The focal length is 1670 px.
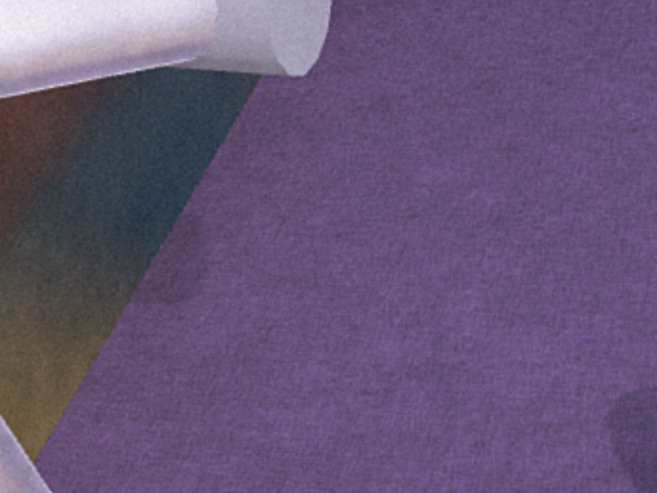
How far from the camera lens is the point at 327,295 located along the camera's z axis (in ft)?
4.475

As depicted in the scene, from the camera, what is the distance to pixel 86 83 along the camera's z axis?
1.533 metres

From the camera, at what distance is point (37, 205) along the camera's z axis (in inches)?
56.58

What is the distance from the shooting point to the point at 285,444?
1.204m

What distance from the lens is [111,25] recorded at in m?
0.776

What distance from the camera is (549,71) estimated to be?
1.659 m

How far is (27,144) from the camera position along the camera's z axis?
1418 millimetres
